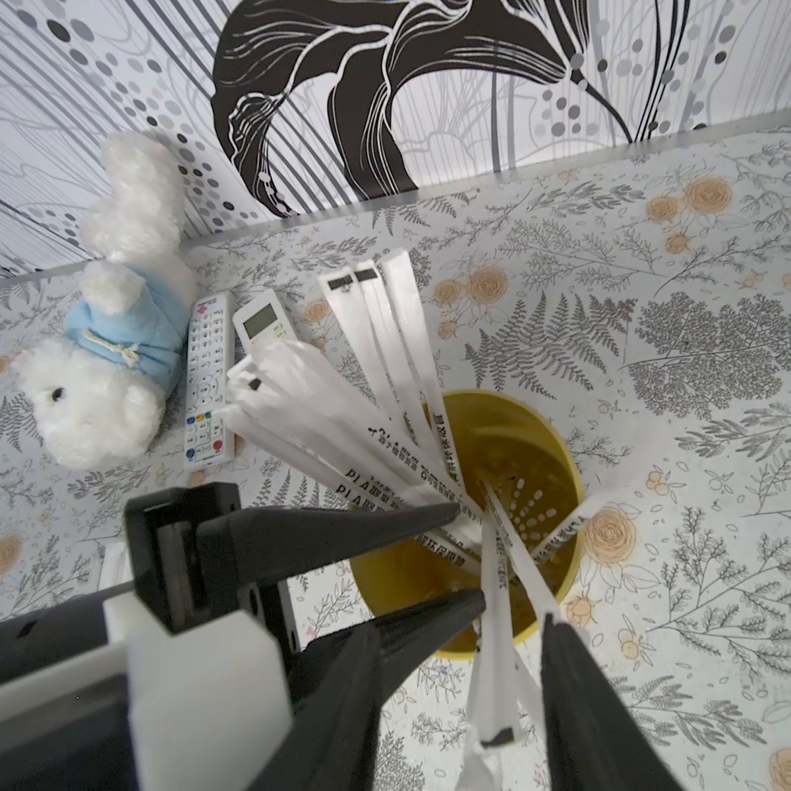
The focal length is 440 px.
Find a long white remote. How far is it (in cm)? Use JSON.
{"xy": [211, 341], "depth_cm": 46.7}
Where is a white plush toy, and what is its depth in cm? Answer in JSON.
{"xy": [96, 377], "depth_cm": 39.9}
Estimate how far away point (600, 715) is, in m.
0.07
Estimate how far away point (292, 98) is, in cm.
43.7
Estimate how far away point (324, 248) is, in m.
0.50
